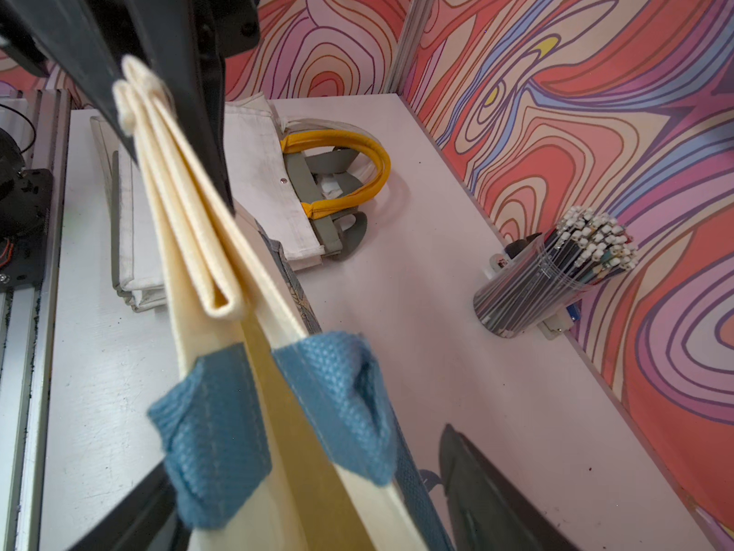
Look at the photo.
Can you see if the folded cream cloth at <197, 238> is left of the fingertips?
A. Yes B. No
A
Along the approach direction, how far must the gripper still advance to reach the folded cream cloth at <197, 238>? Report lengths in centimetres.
0.9cm
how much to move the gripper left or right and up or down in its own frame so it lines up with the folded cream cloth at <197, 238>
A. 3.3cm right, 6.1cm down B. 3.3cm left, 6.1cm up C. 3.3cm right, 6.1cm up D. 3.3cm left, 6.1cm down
B
